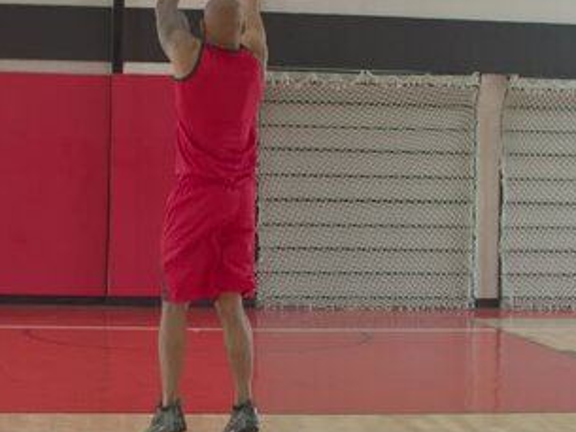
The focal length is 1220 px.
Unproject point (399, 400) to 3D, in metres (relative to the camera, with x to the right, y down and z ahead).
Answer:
(0.64, 1.06, 6.96)

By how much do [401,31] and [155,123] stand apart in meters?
2.89

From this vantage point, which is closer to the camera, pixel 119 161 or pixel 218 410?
pixel 218 410

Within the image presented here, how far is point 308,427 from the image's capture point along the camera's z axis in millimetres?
6026

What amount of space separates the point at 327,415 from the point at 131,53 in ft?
23.9

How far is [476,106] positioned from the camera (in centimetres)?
1340

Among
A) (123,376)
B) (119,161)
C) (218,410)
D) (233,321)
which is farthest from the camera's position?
(119,161)

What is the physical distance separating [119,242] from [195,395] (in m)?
5.96

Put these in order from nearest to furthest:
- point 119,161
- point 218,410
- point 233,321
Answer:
point 233,321, point 218,410, point 119,161

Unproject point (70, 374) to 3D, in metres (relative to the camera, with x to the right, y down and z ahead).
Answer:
(-1.39, 1.01, 7.83)

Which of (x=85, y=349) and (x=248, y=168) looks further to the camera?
(x=85, y=349)

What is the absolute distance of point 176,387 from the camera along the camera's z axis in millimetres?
5564

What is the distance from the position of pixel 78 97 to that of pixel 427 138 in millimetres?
3806

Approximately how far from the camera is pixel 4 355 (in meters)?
8.70

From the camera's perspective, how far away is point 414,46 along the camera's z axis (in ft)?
43.6

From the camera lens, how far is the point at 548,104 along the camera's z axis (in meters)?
13.6

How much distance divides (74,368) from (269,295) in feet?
16.6

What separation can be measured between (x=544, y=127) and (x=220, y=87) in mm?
8865

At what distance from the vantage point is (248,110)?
17.8 feet

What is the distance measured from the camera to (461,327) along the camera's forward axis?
1129 centimetres

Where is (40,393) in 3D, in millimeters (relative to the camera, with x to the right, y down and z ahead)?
(-1419, 1018, 7031)

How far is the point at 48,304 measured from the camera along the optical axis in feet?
42.2

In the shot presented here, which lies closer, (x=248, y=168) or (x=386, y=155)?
(x=248, y=168)
